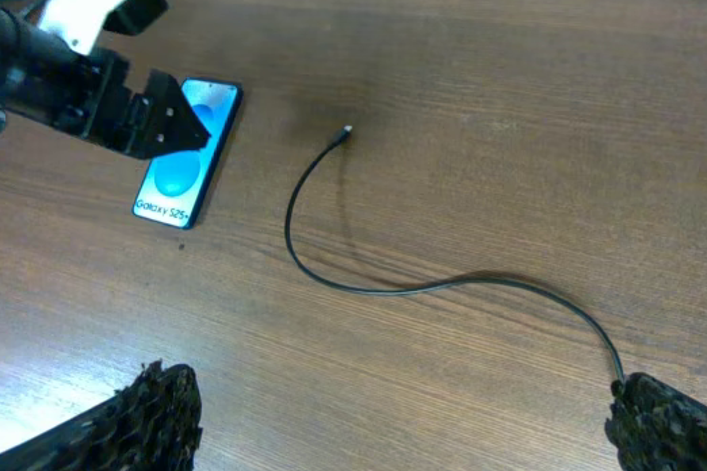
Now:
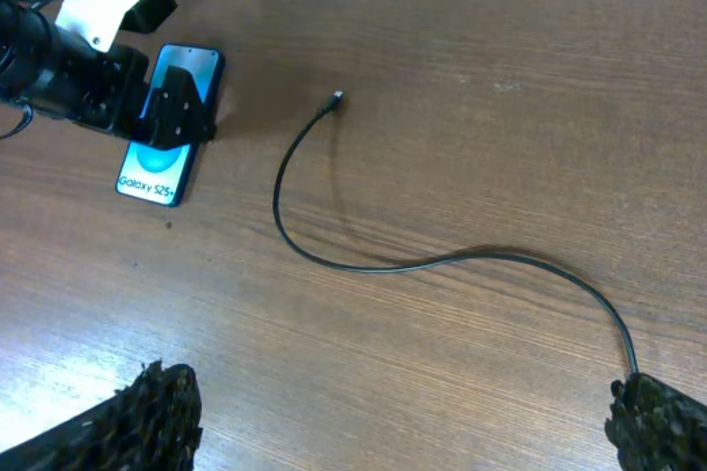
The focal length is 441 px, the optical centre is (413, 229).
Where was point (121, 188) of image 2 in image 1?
[137, 211]
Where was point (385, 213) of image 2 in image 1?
[389, 239]
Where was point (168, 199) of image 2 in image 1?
[183, 222]
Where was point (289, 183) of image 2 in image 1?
[299, 209]
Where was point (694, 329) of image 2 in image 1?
[678, 352]
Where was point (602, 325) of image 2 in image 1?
[593, 348]
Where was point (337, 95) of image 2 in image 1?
[347, 129]
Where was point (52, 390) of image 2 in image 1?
[55, 406]
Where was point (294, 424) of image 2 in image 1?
[296, 442]
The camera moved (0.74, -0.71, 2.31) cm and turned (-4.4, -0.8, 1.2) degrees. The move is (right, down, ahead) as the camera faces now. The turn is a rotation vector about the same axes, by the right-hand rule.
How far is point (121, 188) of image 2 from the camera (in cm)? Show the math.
In image 1: (137, 211)
Lens distortion: small
Corrected for the turn = (137, 211) rotated by (4.4, 0.8, -1.2) degrees = (143, 183)
Shift in x = 143 - 121 = 22 px
Pixels from centre = 143 - 413 = -270 px
Depth = (focal length × move right - pixels from centre × move ahead) / shift = (441 × 0.74 - (-270) × 2.31) / 22 = (326.34 - (-623.7)) / 22 = 950.04 / 22 = 43.2 cm
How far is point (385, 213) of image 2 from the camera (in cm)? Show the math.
In image 1: (389, 239)
Lens distortion: small
Corrected for the turn = (389, 239) rotated by (4.4, 0.8, -1.2) degrees = (395, 206)
Shift in x = 395 - 385 = 10 px
Pixels from centre = 395 - 413 = -18 px
Depth = (focal length × move right - pixels from centre × move ahead) / shift = (441 × 0.74 - (-18) × 2.31) / 10 = (326.34 - (-41.58)) / 10 = 367.92 / 10 = 36.8 cm
